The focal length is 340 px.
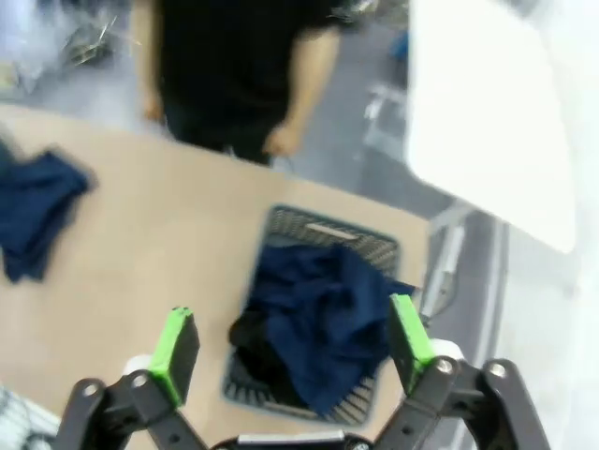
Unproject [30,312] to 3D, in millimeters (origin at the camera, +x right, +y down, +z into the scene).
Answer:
(-506, 148, 490)

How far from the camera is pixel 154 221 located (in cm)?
58.8

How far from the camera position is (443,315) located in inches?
62.34

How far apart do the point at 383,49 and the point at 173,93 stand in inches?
72.78

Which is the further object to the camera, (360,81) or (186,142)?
(360,81)

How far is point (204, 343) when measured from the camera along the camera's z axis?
1.788 feet

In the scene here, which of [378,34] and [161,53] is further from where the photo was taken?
[378,34]

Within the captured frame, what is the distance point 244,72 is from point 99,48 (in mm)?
1745

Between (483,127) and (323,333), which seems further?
(483,127)

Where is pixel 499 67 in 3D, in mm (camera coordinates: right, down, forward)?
(697, -579, 943)

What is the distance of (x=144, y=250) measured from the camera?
0.570 m

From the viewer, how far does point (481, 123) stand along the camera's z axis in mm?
828

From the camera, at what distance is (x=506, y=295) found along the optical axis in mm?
1588

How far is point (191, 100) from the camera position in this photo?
69.2cm

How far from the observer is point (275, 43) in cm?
54.7

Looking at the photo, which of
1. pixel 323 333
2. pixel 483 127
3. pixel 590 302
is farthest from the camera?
pixel 590 302

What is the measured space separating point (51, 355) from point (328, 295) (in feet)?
1.692

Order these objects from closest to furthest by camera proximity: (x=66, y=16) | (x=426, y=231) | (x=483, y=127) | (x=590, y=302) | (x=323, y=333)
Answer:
(x=323, y=333)
(x=426, y=231)
(x=483, y=127)
(x=590, y=302)
(x=66, y=16)

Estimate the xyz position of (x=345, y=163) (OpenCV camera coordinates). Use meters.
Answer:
(0.241, -0.360, 1.720)

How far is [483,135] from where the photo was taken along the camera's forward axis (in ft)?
2.670

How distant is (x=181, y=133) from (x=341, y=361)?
27.47 inches

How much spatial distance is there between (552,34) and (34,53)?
130.79 inches

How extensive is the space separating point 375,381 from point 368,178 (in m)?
1.371
